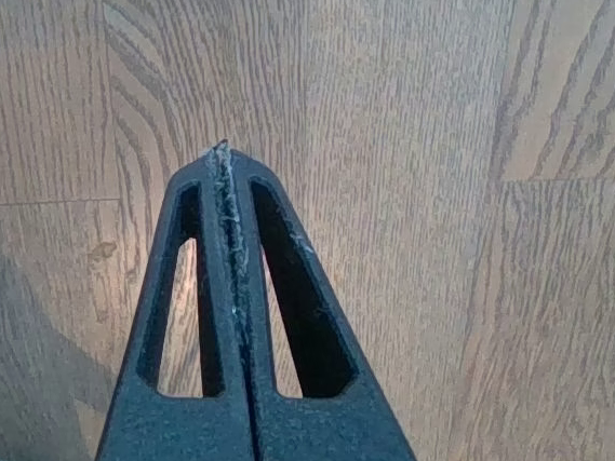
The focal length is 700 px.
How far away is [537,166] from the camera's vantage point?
0.494 m

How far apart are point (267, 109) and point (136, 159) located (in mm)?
92

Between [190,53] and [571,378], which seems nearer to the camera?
[190,53]

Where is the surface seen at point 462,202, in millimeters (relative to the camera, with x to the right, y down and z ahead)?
(99, -19, 497)

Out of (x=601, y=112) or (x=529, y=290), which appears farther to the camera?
(x=529, y=290)

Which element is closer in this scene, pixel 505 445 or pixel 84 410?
pixel 84 410

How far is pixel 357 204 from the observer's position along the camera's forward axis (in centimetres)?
48.6

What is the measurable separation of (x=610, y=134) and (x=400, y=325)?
0.186 meters

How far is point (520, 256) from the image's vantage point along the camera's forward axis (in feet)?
1.712

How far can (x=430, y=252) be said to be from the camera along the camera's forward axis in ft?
1.673

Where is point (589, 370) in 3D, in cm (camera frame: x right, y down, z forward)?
(20.3, 10.4, 57.5)

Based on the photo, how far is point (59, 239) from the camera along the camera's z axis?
46.5cm

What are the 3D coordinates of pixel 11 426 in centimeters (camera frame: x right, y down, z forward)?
(-23.7, 15.9, 52.7)

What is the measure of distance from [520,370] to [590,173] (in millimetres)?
158

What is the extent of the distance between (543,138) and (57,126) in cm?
31.4

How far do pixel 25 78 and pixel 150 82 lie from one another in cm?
8.0

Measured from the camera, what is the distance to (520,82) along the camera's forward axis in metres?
0.468

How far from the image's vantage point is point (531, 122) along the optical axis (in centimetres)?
48.1

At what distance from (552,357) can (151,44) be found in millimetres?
372

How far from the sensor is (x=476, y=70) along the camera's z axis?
0.459 m

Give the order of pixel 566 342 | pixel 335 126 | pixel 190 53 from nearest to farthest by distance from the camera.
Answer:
pixel 190 53
pixel 335 126
pixel 566 342

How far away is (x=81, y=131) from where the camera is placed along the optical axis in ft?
1.427

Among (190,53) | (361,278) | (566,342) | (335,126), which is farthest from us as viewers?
(566,342)
